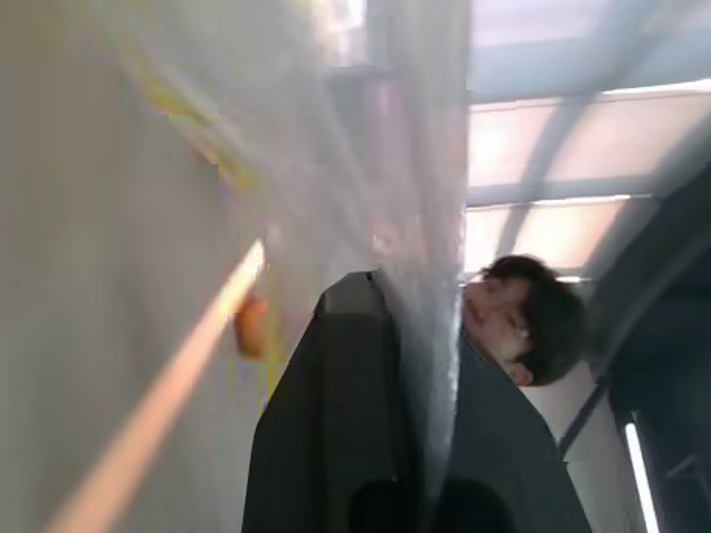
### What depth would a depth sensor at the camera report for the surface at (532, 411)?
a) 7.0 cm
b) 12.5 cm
a) 7.0 cm

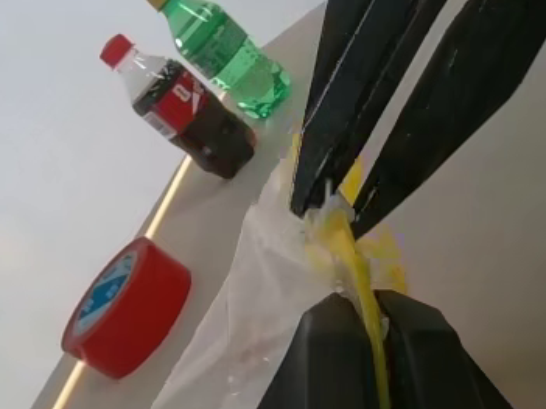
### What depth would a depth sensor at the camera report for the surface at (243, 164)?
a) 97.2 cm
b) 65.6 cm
b) 65.6 cm

